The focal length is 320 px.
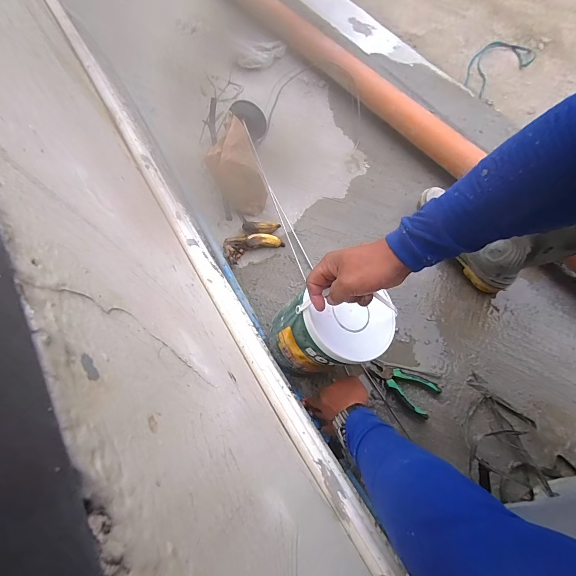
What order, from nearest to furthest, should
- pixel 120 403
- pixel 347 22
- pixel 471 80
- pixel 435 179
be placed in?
pixel 120 403, pixel 435 179, pixel 347 22, pixel 471 80

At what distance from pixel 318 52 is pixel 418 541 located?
3.934ft

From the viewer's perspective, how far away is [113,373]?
0.09 meters

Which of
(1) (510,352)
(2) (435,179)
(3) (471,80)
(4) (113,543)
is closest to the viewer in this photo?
(4) (113,543)

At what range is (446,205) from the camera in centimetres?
34.9

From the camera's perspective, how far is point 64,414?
0.215 feet

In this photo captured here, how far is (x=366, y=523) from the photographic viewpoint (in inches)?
16.99

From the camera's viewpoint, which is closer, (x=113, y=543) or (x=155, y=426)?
(x=113, y=543)

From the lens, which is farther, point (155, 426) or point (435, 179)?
point (435, 179)

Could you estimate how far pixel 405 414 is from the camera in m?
0.69

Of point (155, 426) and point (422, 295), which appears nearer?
point (155, 426)

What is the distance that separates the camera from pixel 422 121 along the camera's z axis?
0.90m

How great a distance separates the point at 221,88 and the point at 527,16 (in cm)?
152.9

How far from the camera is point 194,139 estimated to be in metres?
1.00

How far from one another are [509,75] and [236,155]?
4.498ft

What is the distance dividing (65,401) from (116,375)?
0.092 ft

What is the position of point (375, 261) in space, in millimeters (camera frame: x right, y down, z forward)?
(106, -32, 388)

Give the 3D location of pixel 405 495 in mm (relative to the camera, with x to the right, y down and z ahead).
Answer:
(119, 210, 324)

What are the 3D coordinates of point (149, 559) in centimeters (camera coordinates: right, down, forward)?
(-2.8, 5.6, 6.5)

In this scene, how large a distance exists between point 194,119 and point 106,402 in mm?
1138

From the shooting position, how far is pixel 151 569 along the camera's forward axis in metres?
0.07

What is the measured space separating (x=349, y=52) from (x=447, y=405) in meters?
1.06

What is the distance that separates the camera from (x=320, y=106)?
1.05 metres
